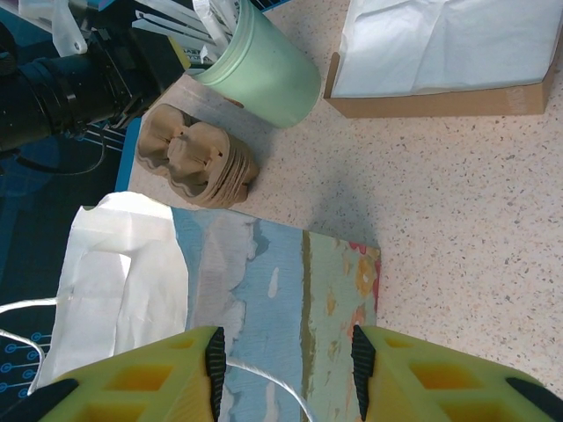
Laterally, the brown cardboard napkin box at pixel (516, 100) lies away from the gripper tips by 0.20 meters to the right.
The lateral offset of the green cup at pixel (262, 74) from the gripper fingertips is 0.03 meters to the left.
The green cup at pixel (262, 74) lies ahead of the gripper tips, along the gripper axis, by 0.36 meters.
The image puts the brown cardboard napkin box at pixel (516, 100) at a depth of 0.29 meters.
